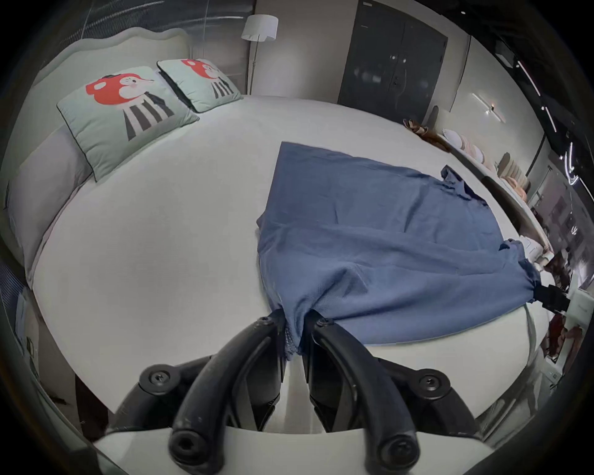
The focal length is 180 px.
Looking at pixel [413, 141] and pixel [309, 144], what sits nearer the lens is pixel [309, 144].
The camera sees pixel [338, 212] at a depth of 0.220 metres.
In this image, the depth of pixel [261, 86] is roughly 1.920 metres.
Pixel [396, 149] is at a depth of 0.467 metres.
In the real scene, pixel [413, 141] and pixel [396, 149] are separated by 0.329 metres, point to point.
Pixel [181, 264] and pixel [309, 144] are 0.349 metres apart.
